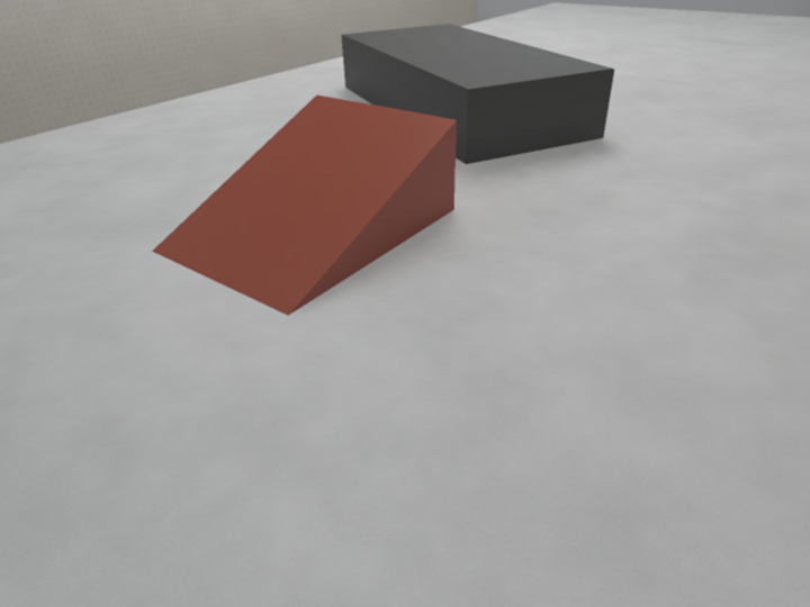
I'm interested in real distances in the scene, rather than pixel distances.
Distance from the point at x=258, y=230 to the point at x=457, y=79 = 7.7 inches
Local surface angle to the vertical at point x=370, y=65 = 0°
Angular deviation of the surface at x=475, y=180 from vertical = 90°
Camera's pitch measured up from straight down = 56°
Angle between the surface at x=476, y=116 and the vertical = 0°
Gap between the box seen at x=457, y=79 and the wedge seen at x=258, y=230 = 2.7 inches
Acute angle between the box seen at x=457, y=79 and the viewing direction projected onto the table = 23°
